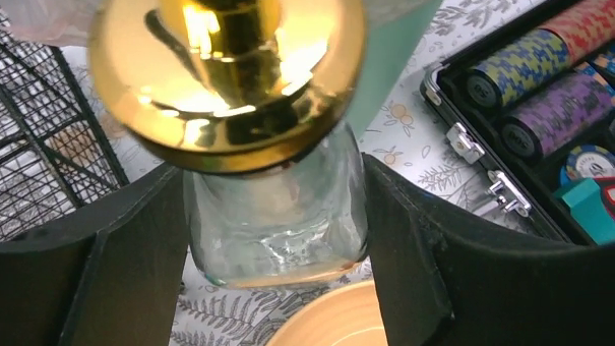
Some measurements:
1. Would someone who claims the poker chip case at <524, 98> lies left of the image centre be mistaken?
yes
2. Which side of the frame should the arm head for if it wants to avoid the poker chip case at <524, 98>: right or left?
left
